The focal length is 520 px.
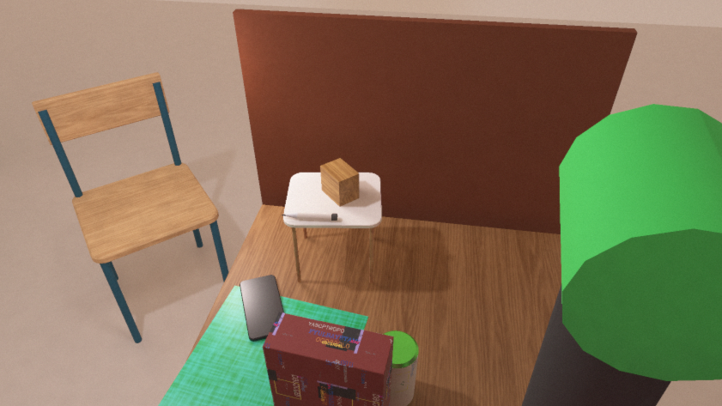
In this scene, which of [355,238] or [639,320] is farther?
[355,238]

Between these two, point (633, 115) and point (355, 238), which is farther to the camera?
point (355, 238)

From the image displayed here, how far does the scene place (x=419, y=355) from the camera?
2.955 feet

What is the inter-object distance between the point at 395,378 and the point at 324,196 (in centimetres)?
36.8

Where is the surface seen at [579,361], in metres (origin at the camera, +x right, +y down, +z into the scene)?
(0.140, 0.102, 0.335)

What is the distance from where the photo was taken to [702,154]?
10.61 inches

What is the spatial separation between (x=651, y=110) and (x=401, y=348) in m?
0.55

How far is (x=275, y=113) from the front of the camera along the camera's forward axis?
3.599ft

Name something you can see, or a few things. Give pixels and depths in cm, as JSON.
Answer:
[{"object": "block", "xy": [340, 182], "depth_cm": 92.6}, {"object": "phone", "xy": [260, 306], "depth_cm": 97.5}, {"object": "box", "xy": [327, 369], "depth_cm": 66.8}, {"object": "marker", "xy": [312, 215], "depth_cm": 92.2}]

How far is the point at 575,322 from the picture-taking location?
0.28 m

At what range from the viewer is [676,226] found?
230 mm

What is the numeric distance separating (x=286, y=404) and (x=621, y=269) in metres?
0.61

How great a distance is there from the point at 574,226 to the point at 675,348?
79mm

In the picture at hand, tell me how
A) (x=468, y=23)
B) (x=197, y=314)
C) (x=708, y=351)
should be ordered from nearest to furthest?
(x=708, y=351) → (x=468, y=23) → (x=197, y=314)

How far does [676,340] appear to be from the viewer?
267mm

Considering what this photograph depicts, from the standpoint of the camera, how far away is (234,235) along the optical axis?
2.45 metres

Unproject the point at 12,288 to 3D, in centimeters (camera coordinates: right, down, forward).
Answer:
(-148.4, 36.5, 219.0)

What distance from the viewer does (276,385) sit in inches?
28.64
